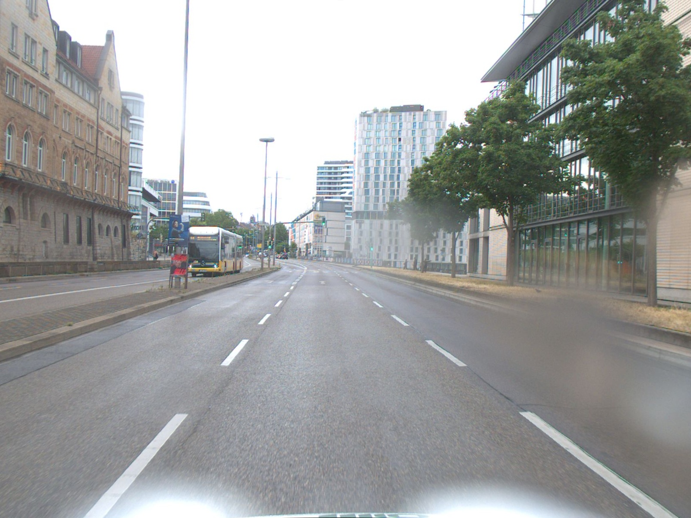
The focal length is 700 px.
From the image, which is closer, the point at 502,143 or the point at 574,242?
the point at 502,143

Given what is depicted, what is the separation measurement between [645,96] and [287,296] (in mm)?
16148

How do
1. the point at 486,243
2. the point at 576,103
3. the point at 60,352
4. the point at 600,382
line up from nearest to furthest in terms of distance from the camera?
the point at 600,382, the point at 60,352, the point at 576,103, the point at 486,243

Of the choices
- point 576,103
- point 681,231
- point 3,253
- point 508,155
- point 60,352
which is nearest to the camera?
point 60,352

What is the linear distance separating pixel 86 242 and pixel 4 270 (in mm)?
25117

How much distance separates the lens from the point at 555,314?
17.3 metres

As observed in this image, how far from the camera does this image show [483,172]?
34090 mm

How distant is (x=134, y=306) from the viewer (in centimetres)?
1883

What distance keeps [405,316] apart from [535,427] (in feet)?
42.6

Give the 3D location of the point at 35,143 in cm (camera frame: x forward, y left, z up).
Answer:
(4863, 2174, 774)

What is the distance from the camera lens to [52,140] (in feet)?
170

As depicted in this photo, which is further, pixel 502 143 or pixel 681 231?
pixel 502 143

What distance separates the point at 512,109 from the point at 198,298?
18290 mm

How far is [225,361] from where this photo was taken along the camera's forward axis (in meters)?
10.5

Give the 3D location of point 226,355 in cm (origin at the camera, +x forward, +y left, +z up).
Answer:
(1109, 190, -147)

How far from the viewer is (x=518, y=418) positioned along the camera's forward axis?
693 centimetres

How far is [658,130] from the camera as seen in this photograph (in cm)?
1948

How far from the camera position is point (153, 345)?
474 inches

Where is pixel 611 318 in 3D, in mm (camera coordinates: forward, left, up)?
(14549, -5517, -1184)

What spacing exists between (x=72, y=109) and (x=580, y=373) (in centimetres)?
5545

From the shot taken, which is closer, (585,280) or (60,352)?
(60,352)

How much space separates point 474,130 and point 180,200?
16074 millimetres

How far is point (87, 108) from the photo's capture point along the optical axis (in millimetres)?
60706
